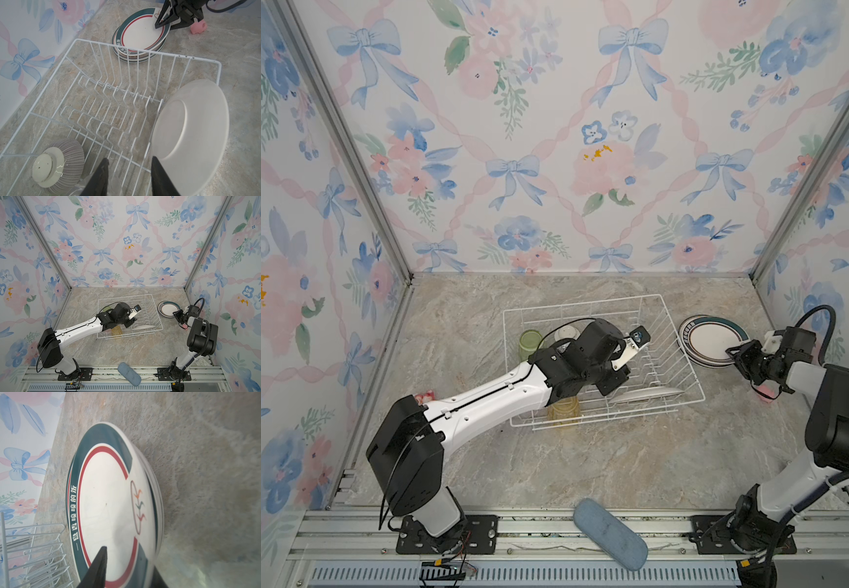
(1) Camera distance of the upturned striped bowl at 68,159? Report lengths in cm. Round it.
Solution: 23 centimetres
(2) does the spot at pixel 137,83 exceed 60 centimetres in distance from the camera
Solution: no
(3) In this picture, how far from the camera is the spot at pixel 243,73? Report lengths in cm. Round it.
Solution: 29 centimetres
